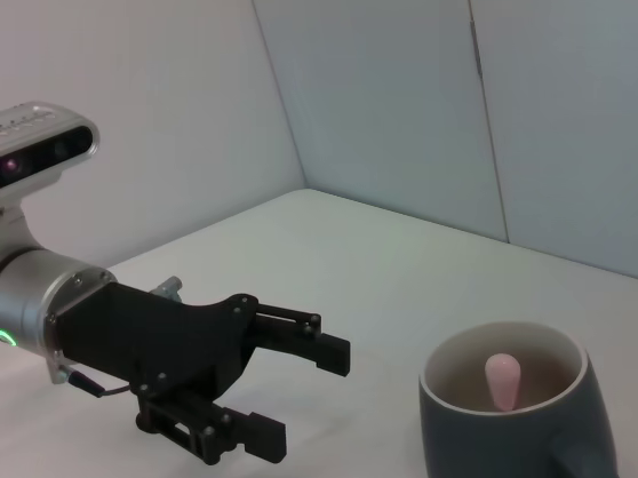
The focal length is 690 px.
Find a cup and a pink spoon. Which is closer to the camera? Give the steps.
Cup: at (550, 446), depth ≈ 29.9 cm
Pink spoon: at (501, 367), depth ≈ 34.9 cm
Depths: 29.9 < 34.9
Closer to the camera: cup
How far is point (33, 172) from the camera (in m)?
0.395
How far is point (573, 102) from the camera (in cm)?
52.0
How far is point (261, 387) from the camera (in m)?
0.523
